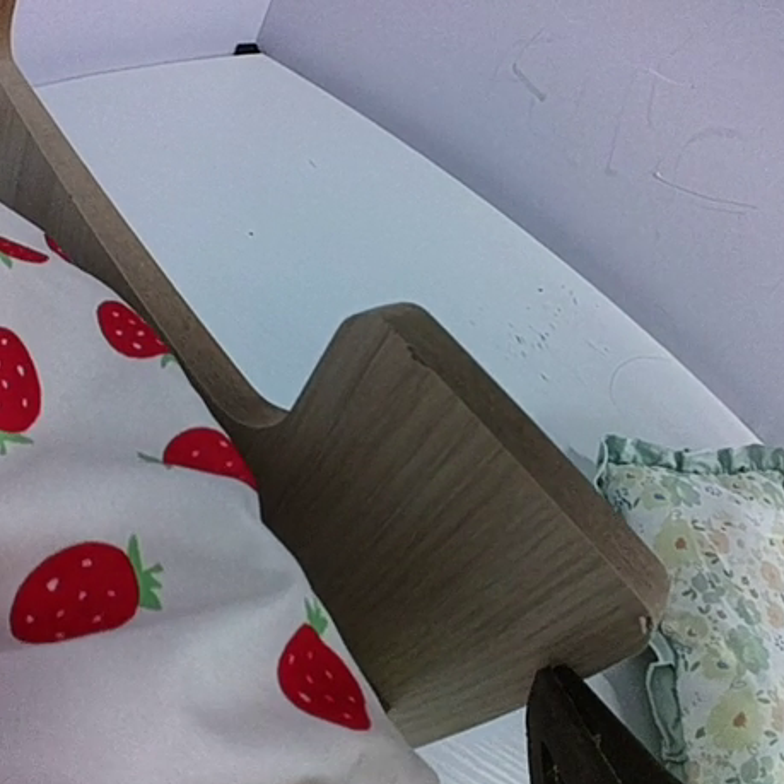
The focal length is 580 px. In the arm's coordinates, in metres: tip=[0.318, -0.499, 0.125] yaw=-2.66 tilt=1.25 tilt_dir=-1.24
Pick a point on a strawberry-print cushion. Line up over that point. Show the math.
Strawberry-print cushion: at (86, 622)
Going straight down, the gripper lands at: (249, 768)
Error right in the image: about -0.049 m
Error up in the image: about -0.006 m (measured in the arm's xy plane; from this camera angle, the point appears above the landing spot)
Image right, in the arm's axes = (cos(yaw), sin(yaw)) = (cos(-2.66), sin(-2.66)) = (-0.886, -0.463)
Image up, in the arm's axes = (-sin(yaw), cos(yaw)) = (0.463, -0.886)
Move = error right * image right + error up * image up = -0.049 * (-0.886, -0.463) + (-0.006) * (0.463, -0.886) = (0.041, 0.028) m
Target = tip + move = (0.318, -0.499) + (0.041, 0.028) = (0.359, -0.471) m
Length of the move = sqrt(0.041^2 + 0.028^2) = 0.050 m
Lined up before moving (within 0.02 m)? 0.050 >= 0.02, so no
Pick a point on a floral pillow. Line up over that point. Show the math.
Floral pillow: at (747, 624)
Going straight down, the gripper lands at: (249, 768)
Error right in the image: about 0.210 m
Error up in the image: about 0.056 m
Image right, in the arm's axes = (cos(yaw), sin(yaw)) = (cos(-2.66), sin(-2.66)) = (-0.886, -0.463)
Image up, in the arm's axes = (-sin(yaw), cos(yaw)) = (0.463, -0.886)
Move = error right * image right + error up * image up = 0.210 * (-0.886, -0.463) + 0.056 * (0.463, -0.886) = (-0.160, -0.147) m
Target = tip + move = (0.318, -0.499) + (-0.160, -0.147) = (0.158, -0.646) m
Length of the move = sqrt((-0.160)^2 + (-0.147)^2) = 0.217 m
Lined up before moving (within 0.02 m)? 0.217 >= 0.02, so no
